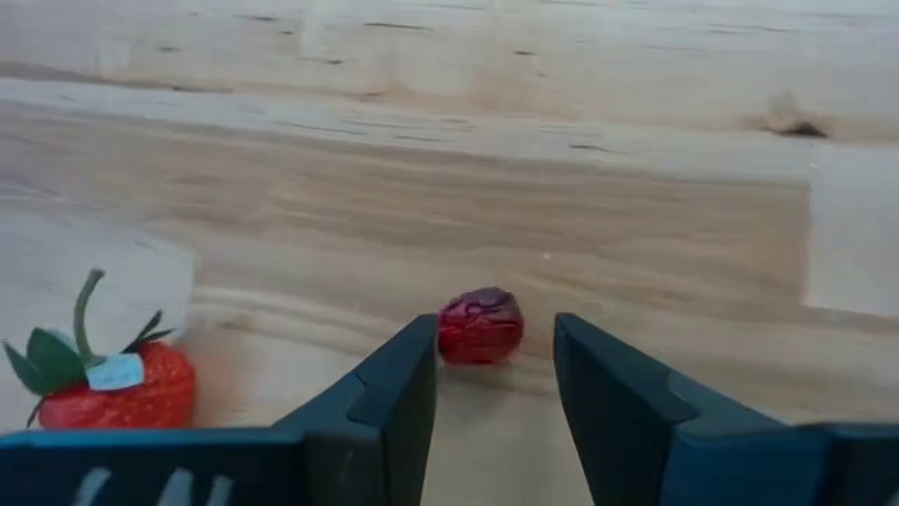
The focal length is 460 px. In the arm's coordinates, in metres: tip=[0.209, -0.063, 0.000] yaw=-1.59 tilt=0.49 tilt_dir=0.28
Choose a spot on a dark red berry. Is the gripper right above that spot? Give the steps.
Dark red berry: pixel (481, 326)
Going straight down, the gripper lands at: (503, 332)
Gap right in the picture: about -0.005 m
Gap up in the picture: about 0.002 m
Picture right, in the arm's axes = (cos(yaw), sin(yaw)) = (cos(-1.59), sin(-1.59)) = (-0.019, -1.000)
Picture up, in the arm's axes = (-sin(yaw), cos(yaw)) = (1.000, -0.019)
Move = gap right * picture right + gap up * picture up = -0.005 * (-0.019, -1.000) + 0.002 * (1.000, -0.019) = (0.002, 0.005) m
Target = tip + move = (0.209, -0.063) + (0.002, 0.005) = (0.211, -0.058) m
Length of the move = sqrt(0.002^2 + 0.005^2) = 0.005 m
Lined up (within 0.02 m)? 0.005 < 0.02, so yes
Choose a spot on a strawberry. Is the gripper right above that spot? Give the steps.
Strawberry: pixel (106, 387)
Going straight down, the gripper lands at: (503, 332)
Gap right in the picture: about -0.090 m
Gap up in the picture: about -0.013 m
Picture right, in the arm's axes = (cos(yaw), sin(yaw)) = (cos(-1.59), sin(-1.59)) = (-0.019, -1.000)
Picture up, in the arm's axes = (-sin(yaw), cos(yaw)) = (1.000, -0.019)
Move = gap right * picture right + gap up * picture up = -0.090 * (-0.019, -1.000) + (-0.013) * (1.000, -0.019) = (-0.011, 0.090) m
Target = tip + move = (0.209, -0.063) + (-0.011, 0.090) = (0.198, 0.027) m
Length of the move = sqrt((-0.011)^2 + 0.090^2) = 0.091 m
Lined up (within 0.02 m)? 0.091 >= 0.02, so no
